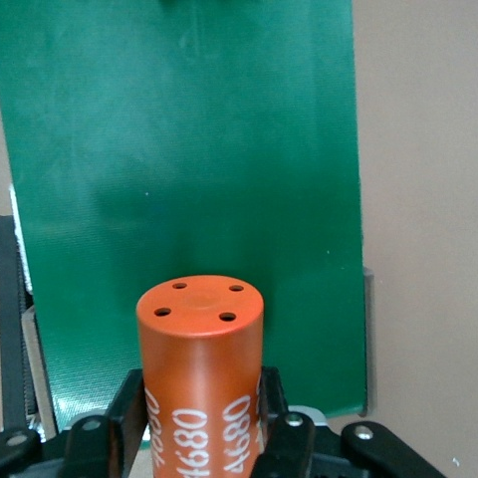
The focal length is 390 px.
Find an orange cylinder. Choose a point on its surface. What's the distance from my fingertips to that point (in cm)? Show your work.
Where the fingertips would meet: at (204, 389), depth ≈ 16.4 cm
Orange cylinder: at (199, 321), depth ≈ 12.4 cm
Ahead = object depth − fingertip depth = 12.4 − 16.4 = -4.0 cm
Right of the fingertips ≈ 0.1 cm
Down from the fingertips ≈ -3.7 cm
Distance = √(ahead² + right² + down²) = √((-4.0)² + 0.1² + (-3.7)²) = 5.4 cm
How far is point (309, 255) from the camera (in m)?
0.18
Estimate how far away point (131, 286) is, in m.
0.17
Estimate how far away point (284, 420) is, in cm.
11.6
